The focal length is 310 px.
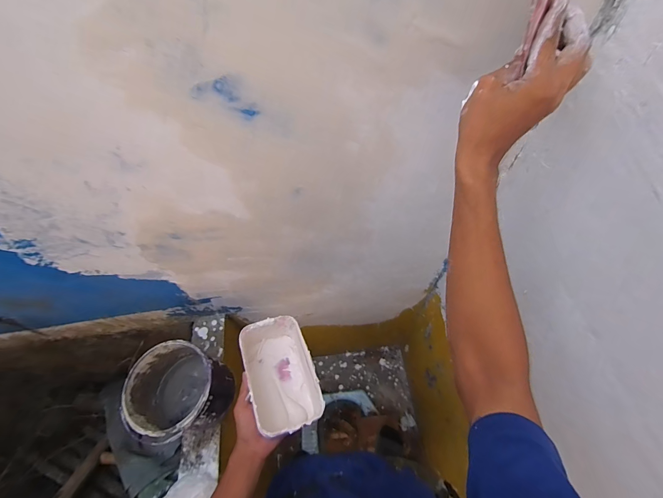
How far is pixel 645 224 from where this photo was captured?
31.2 cm

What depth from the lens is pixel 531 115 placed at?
286mm

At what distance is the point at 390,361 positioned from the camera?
1598mm

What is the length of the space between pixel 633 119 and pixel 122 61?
51.3 cm

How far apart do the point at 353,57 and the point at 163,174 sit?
30.8 centimetres

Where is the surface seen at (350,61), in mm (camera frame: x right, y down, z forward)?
(21, -203, 341)

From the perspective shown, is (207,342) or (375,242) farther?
(207,342)

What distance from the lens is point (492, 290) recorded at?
0.323 metres

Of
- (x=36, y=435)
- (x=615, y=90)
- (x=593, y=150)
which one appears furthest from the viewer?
(x=36, y=435)

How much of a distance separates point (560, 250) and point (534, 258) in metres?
0.058

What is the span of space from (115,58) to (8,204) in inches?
13.09

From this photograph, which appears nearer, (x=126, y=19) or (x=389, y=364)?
(x=126, y=19)

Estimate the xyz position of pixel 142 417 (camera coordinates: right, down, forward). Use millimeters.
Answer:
(-408, 363, 676)

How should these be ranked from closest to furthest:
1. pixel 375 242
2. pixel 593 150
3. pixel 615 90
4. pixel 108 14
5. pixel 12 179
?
pixel 108 14
pixel 615 90
pixel 593 150
pixel 12 179
pixel 375 242

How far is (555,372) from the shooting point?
463 mm

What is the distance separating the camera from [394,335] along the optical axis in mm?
1633

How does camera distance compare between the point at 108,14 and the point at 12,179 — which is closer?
the point at 108,14

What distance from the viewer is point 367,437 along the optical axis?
1.421m

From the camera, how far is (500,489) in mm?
233

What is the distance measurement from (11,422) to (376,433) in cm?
137.6

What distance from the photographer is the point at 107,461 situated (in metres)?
1.141

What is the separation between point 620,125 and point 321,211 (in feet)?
1.314

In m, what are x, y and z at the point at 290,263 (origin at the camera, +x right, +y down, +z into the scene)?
(-0.094, 0.033, 0.718)
